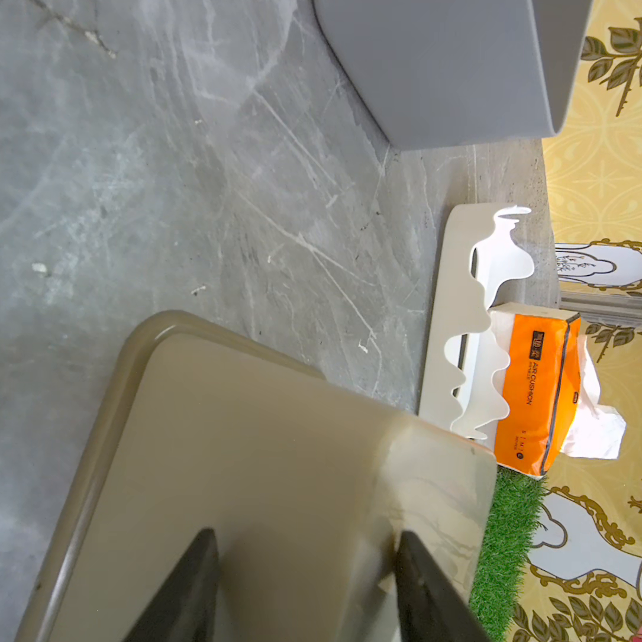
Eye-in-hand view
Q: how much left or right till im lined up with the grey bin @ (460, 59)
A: 6.7 cm right.
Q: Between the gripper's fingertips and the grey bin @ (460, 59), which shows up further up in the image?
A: The grey bin @ (460, 59).
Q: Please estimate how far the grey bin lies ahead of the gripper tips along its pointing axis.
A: 13.3 cm.
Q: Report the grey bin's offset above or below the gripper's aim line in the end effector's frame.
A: 10.7 cm up.
